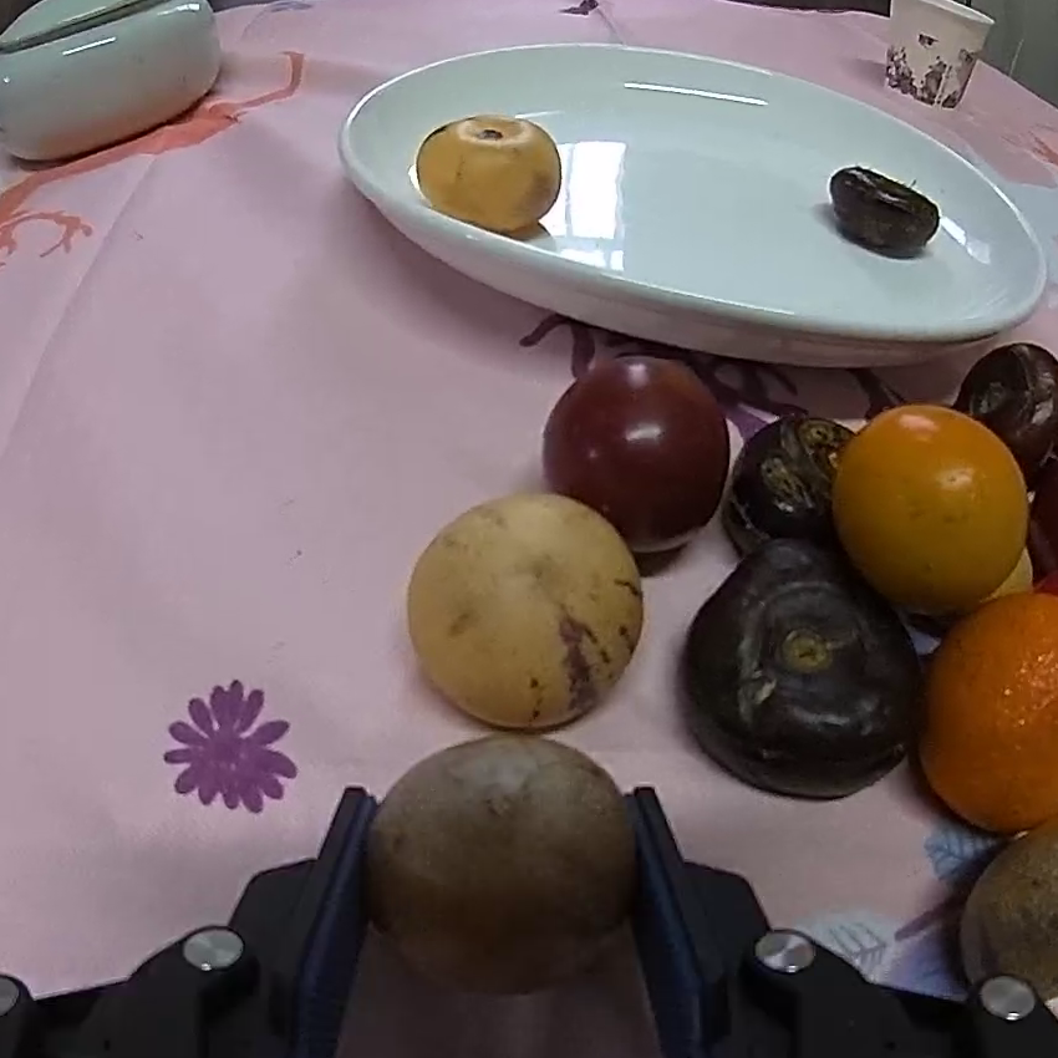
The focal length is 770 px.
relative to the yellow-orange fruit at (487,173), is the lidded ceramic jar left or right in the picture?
Left
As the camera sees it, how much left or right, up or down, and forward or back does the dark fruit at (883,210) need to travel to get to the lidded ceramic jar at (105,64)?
Left 33.1 cm; up 13.0 cm; forward 5.2 cm
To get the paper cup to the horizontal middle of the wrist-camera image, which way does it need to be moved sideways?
Left
